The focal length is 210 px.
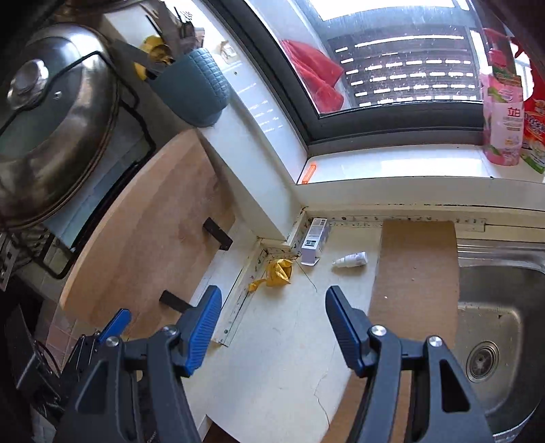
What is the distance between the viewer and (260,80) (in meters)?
0.36

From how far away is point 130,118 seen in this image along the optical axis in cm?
24.0

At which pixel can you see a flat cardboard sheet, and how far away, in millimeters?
(416, 272), 307 millimeters

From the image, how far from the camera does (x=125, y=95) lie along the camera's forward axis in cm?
20.7

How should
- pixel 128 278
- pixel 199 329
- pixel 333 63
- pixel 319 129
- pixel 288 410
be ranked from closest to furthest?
pixel 199 329 → pixel 128 278 → pixel 288 410 → pixel 333 63 → pixel 319 129

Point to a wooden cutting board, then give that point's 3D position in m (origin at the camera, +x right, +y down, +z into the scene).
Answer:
(143, 239), at (-0.172, 0.007, 0.237)

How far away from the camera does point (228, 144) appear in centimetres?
33.4

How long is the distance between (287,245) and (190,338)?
407 millimetres

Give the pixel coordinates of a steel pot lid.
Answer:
[51,129]

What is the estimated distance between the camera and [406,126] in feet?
1.14

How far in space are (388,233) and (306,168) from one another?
248 mm

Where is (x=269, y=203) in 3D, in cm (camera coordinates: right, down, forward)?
(-0.9, -6.3, 42.7)

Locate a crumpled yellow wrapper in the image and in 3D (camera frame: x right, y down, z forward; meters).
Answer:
(277, 272), at (0.008, 0.082, 0.432)

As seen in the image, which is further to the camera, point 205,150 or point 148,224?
point 205,150

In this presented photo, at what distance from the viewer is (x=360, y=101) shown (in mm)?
382

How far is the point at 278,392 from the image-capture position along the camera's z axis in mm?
301

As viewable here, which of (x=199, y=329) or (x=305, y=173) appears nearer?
(x=199, y=329)

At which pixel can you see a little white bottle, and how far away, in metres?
(350, 260), 0.385 metres

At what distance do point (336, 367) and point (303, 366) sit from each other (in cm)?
6.2

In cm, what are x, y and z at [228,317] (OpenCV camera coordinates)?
(-10.5, 19.3, 44.4)

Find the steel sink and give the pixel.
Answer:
[489, 340]

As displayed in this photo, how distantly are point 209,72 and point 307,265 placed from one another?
0.42 metres

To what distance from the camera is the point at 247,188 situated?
1.237 feet
